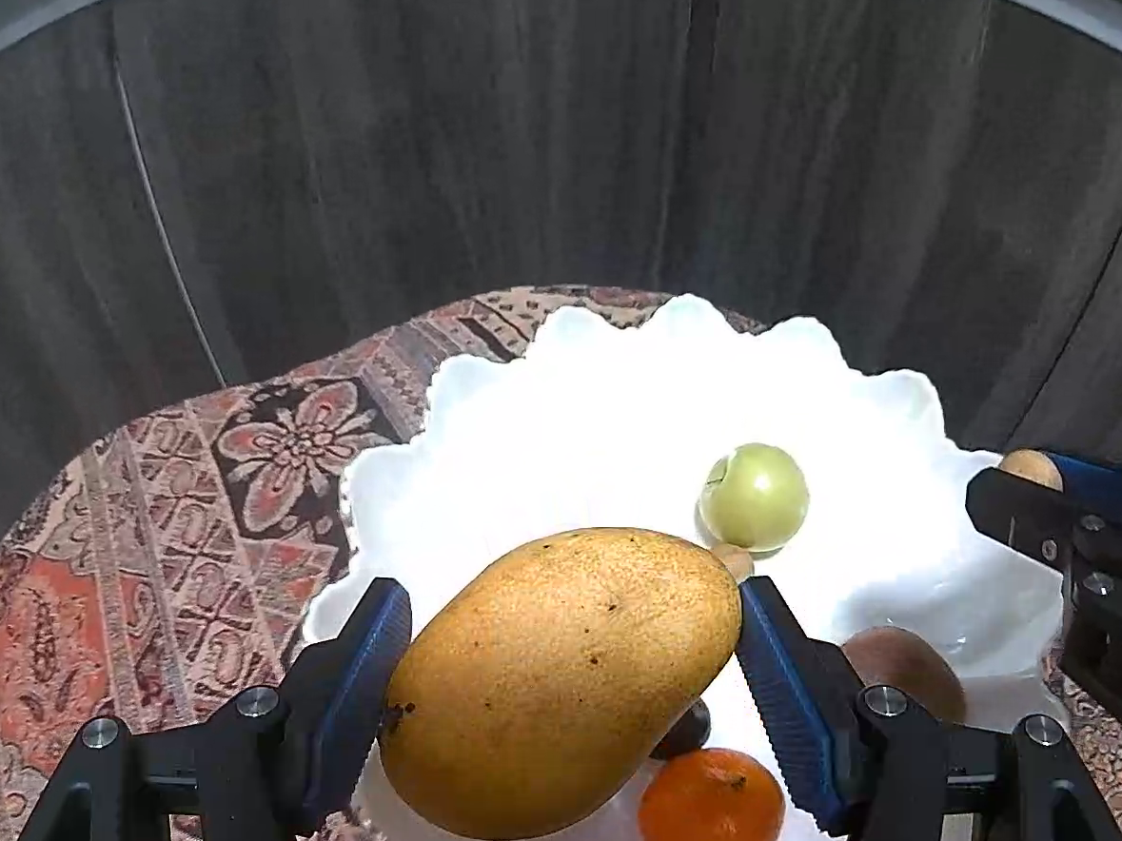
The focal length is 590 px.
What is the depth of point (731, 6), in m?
0.37
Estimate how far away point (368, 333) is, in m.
0.46
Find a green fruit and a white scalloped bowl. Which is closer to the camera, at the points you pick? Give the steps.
Green fruit: at (754, 503), depth ≈ 22.6 cm
White scalloped bowl: at (611, 426), depth ≈ 27.9 cm
Depths: 22.6 < 27.9
Closer: green fruit
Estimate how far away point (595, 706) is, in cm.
8.8
